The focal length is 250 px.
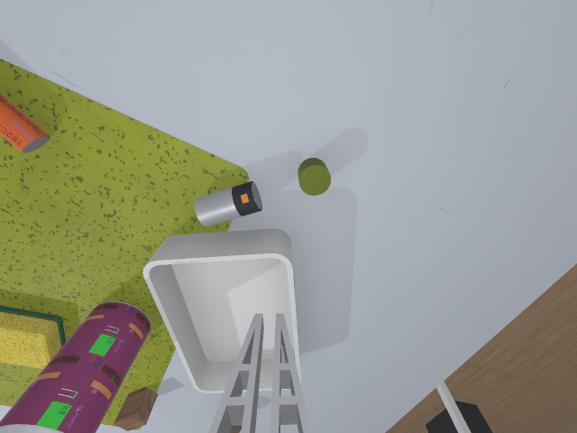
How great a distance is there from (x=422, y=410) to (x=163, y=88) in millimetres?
2458

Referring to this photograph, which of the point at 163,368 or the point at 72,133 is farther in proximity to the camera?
the point at 163,368

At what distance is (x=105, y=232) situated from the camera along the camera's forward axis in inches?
9.48

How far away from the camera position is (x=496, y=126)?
0.654ft

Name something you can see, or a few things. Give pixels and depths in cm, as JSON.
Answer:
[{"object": "cap", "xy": [314, 177], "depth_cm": 19.6}, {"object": "sponge", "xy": [29, 336], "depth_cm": 27.1}, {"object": "tray", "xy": [224, 299], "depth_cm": 28.1}, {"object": "block", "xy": [136, 409], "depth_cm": 34.3}, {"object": "can", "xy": [82, 374], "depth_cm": 21.5}, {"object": "battery", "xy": [228, 204], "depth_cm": 20.1}]

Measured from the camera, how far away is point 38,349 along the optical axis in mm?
281

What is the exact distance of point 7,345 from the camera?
278 mm

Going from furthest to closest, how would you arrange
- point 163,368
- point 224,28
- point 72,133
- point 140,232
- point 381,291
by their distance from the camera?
point 163,368
point 381,291
point 140,232
point 72,133
point 224,28

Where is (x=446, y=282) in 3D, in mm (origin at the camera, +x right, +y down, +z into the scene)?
(175, 73, 278)

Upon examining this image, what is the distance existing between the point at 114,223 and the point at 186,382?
26.6 centimetres

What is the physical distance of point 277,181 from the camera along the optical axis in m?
0.219

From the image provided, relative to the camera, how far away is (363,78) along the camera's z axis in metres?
0.182

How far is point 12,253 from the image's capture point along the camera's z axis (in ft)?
0.825

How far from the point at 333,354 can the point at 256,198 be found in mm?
255

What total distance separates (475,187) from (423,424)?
2.491 meters

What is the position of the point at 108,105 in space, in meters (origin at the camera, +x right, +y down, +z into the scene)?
(-0.135, -0.083, 0.189)

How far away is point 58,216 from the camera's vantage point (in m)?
0.232

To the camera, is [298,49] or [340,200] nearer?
[298,49]
